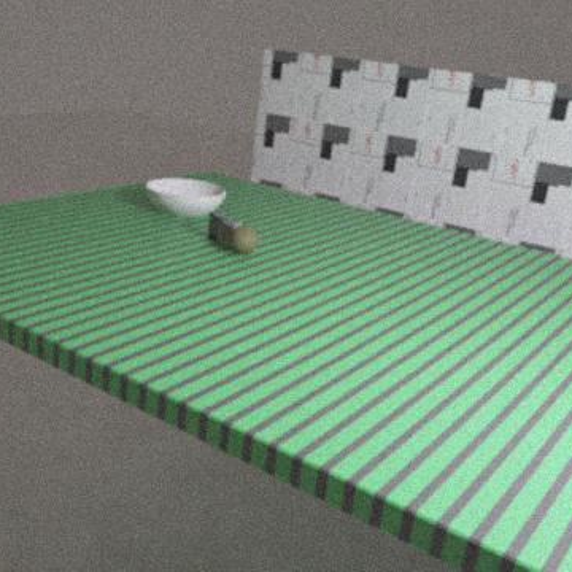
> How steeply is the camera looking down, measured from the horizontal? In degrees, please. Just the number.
19
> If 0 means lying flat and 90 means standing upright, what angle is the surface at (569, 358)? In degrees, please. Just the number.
0
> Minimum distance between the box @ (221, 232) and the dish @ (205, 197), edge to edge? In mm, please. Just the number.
95
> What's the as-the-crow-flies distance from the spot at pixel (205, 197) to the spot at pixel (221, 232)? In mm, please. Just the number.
138
